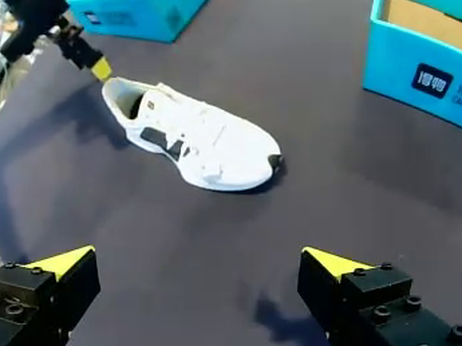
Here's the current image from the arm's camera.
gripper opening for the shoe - 9.8cm
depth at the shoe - 38.1cm
